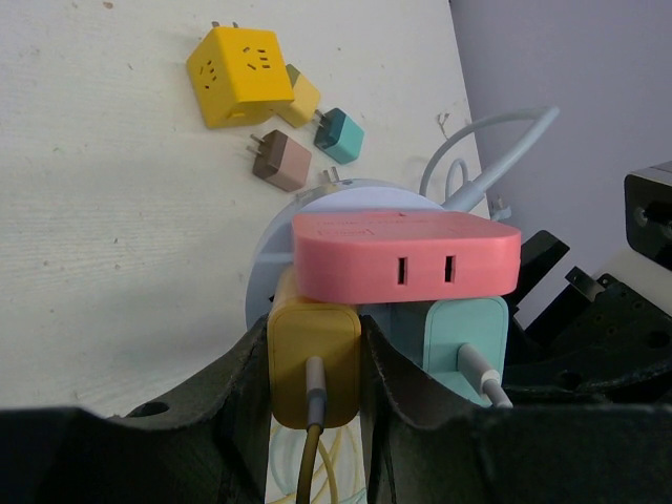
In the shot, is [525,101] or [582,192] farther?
[525,101]

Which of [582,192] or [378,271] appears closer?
[378,271]

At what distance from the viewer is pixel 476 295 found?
106 mm

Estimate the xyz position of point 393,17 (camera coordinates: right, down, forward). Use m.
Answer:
(0.069, -0.327, 0.558)

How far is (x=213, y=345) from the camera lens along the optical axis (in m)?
0.329

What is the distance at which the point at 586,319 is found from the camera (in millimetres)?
189

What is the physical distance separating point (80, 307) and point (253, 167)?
18.2 cm

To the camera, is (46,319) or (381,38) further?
(381,38)

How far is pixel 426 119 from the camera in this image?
0.580m

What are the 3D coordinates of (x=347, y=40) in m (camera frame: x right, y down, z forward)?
(0.005, -0.257, 0.487)

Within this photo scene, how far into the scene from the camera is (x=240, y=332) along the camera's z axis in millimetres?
346

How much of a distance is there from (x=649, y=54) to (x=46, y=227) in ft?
2.335

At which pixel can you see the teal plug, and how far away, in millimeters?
(462, 336), 127 millimeters

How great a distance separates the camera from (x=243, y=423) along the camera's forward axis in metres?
0.093

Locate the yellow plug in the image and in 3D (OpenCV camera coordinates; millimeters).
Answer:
(313, 358), at (-9, 30, 120)

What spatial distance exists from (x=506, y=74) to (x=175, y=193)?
59.4cm

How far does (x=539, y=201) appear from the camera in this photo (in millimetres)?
661

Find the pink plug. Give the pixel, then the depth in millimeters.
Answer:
[404, 257], 101 millimeters

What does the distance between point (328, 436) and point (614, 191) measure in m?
0.524

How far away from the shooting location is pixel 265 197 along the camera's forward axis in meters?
0.380
